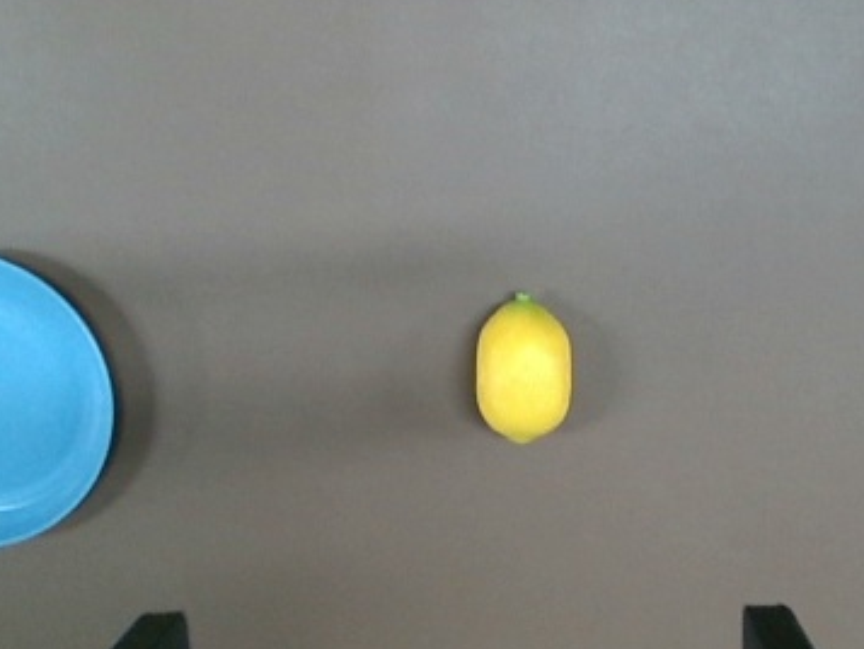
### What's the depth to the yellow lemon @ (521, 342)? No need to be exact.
22in

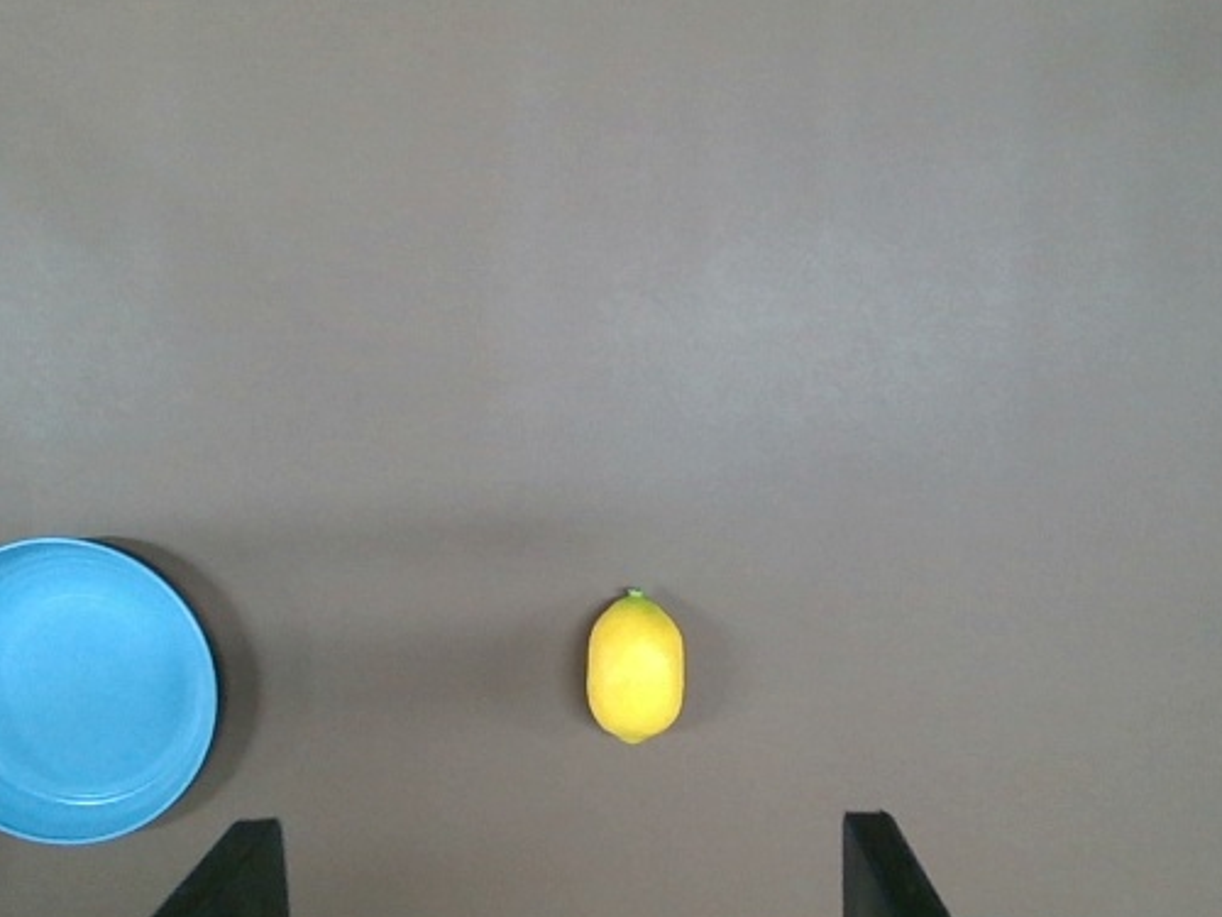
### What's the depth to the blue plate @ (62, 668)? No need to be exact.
24in

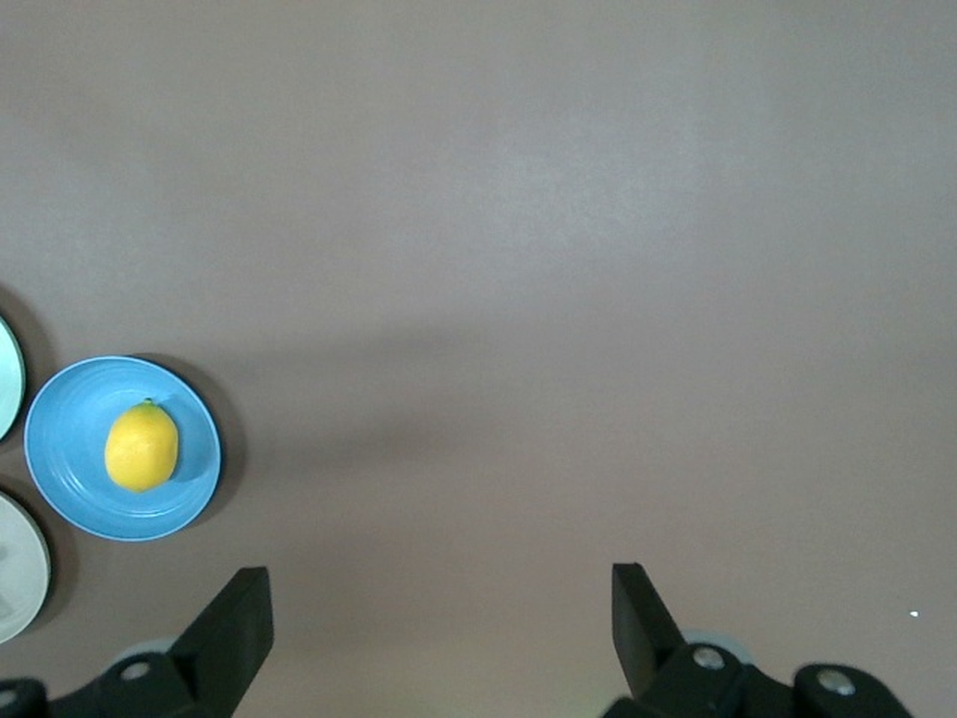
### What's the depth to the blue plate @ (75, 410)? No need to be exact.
23in

